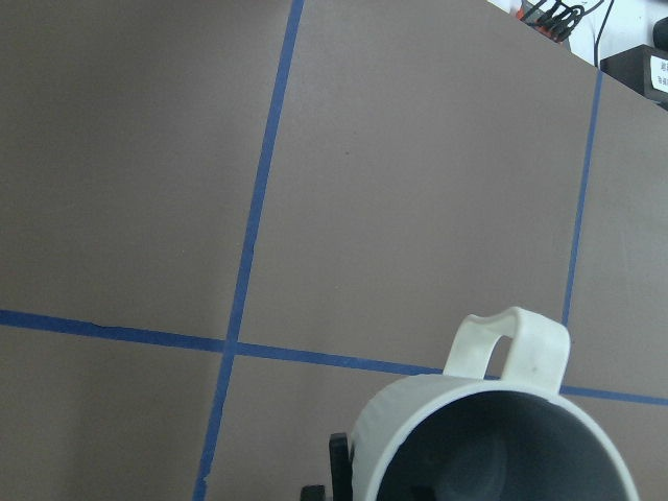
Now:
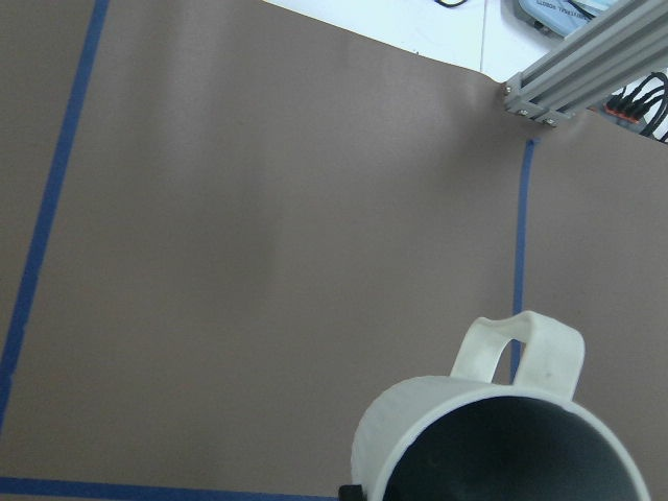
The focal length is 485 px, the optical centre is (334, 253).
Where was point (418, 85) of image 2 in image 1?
out of view
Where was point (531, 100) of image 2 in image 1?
out of view
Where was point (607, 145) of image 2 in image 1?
out of view
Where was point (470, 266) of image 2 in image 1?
[213, 76]
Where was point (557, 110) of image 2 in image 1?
out of view
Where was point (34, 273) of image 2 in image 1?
out of view
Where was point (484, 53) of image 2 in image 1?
out of view
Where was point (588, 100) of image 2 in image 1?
out of view
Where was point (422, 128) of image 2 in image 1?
out of view
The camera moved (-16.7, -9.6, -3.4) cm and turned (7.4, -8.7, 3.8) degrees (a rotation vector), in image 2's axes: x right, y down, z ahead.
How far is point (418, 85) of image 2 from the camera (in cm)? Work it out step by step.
Match in image 1: out of view, so can't triangulate
Estimated depth ≈ 45.6 cm
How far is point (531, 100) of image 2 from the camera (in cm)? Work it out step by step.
Match in image 1: out of view, so can't triangulate
Estimated depth ≈ 46.1 cm
